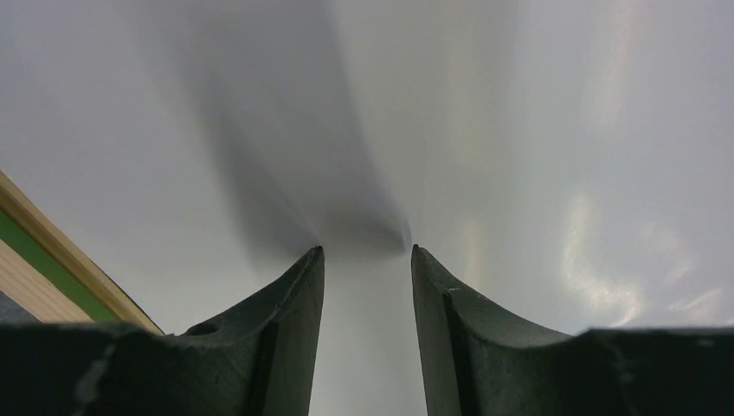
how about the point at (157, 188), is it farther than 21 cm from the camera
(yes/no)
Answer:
no
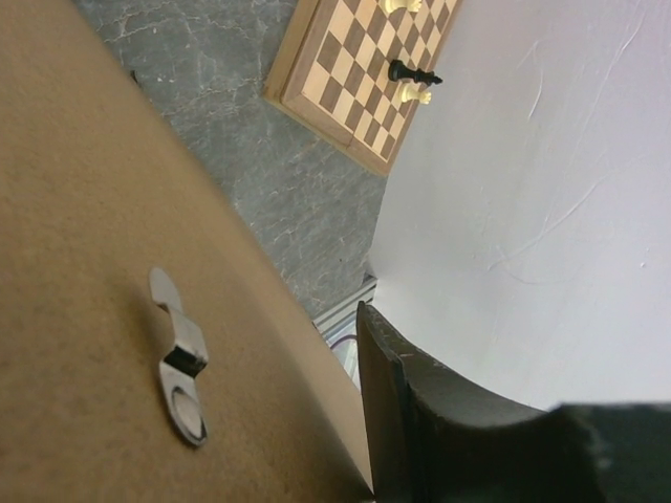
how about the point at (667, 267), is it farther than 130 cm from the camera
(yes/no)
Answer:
no
